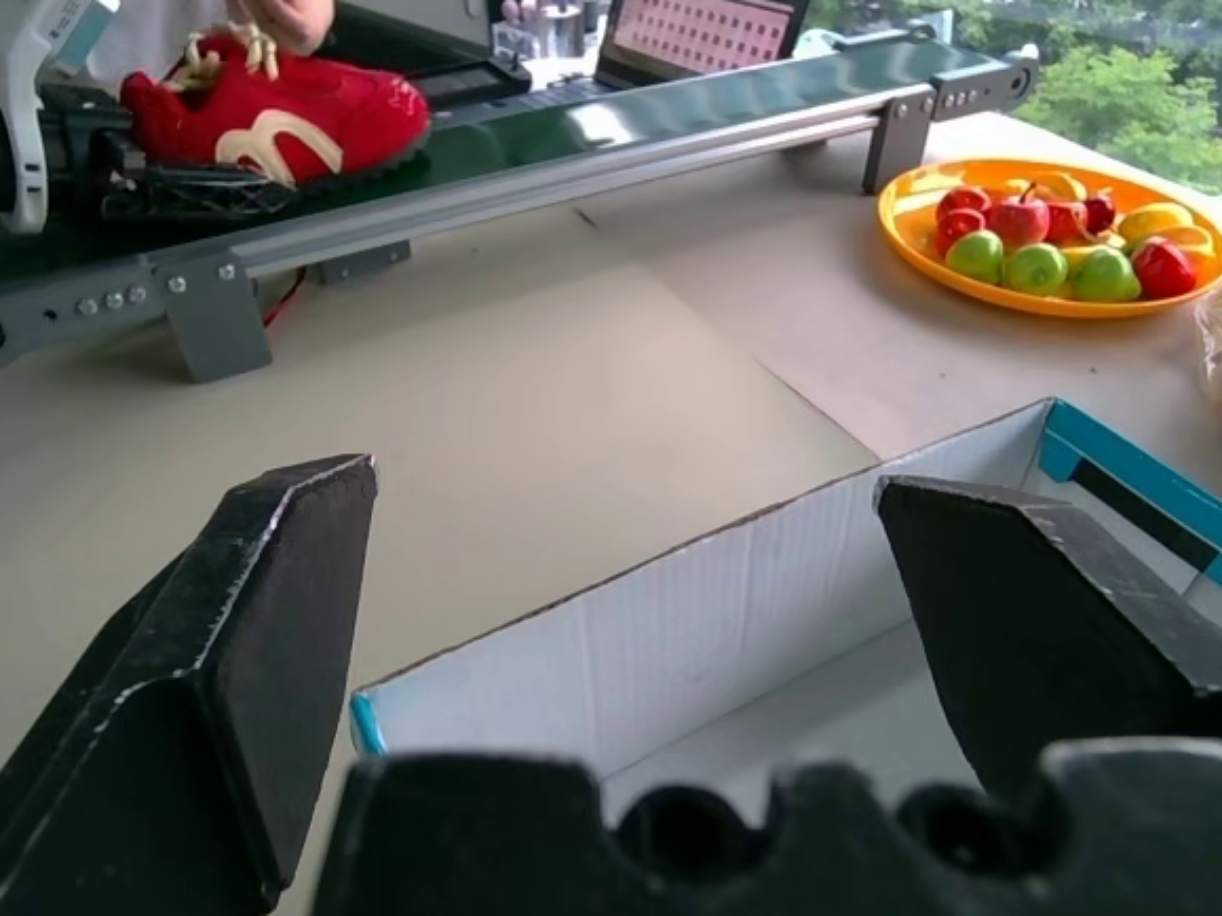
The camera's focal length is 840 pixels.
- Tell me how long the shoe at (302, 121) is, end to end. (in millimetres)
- 146 mm
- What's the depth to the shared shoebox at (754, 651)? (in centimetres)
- 25.8 cm
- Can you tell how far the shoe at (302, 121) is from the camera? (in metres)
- 0.416 m
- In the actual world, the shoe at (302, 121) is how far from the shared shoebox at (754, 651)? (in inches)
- 13.2 in
